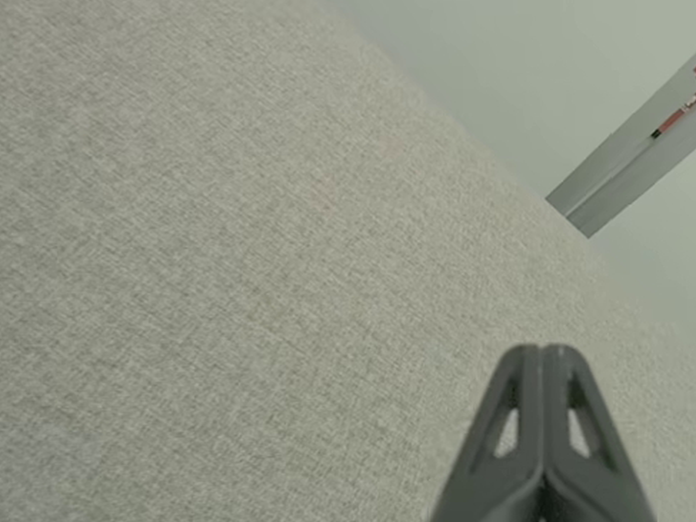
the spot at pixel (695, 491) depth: 33.0 cm.
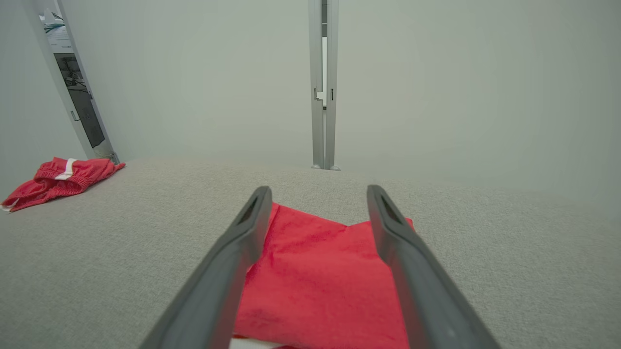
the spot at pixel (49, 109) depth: 75.3 cm.
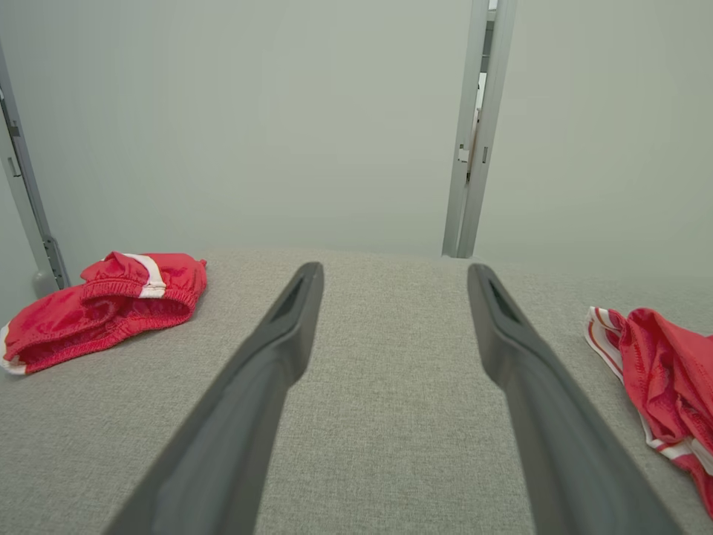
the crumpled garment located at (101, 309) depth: 36.6 cm.
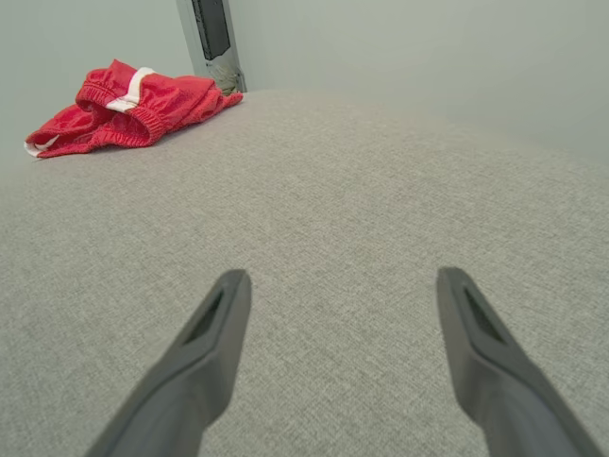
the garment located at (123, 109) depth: 44.1 cm.
